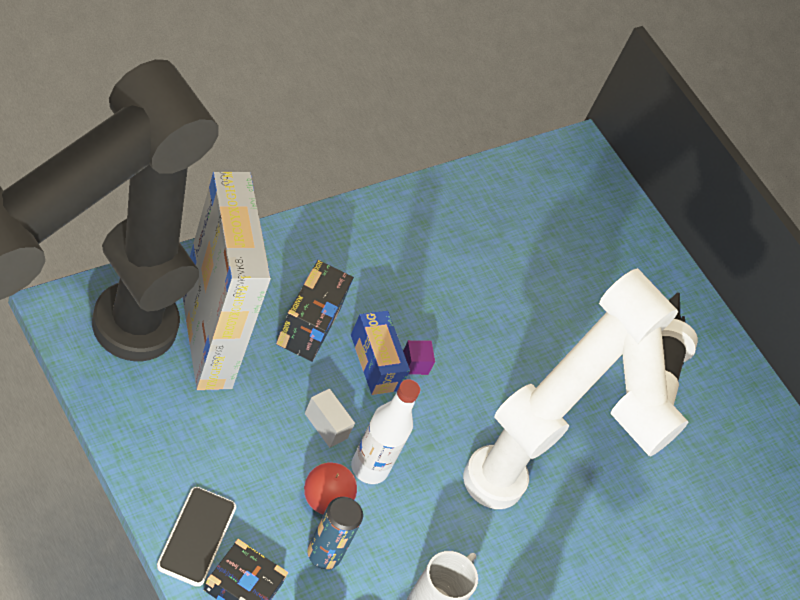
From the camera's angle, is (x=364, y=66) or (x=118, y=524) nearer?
(x=118, y=524)

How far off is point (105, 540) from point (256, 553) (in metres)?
0.761

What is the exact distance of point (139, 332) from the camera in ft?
8.307

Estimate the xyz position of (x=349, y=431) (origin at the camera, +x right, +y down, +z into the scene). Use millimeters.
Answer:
(-77, 201, 2550)

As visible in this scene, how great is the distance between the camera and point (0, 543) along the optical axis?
299.7 cm

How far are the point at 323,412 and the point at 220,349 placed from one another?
190 mm

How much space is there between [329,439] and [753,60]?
2.170 m

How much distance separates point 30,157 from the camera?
3.500 metres

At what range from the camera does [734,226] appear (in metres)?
2.854

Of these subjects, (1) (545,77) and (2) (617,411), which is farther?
(1) (545,77)

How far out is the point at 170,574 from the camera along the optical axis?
7.749 feet

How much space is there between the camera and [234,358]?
249.4 centimetres

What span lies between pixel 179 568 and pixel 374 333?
0.497 m

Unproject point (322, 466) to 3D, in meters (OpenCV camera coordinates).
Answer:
(-0.114, 0.245, 2.459)

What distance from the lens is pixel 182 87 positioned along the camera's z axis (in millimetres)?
2134

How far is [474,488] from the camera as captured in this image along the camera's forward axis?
2.552 metres

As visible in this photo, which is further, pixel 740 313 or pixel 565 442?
pixel 740 313
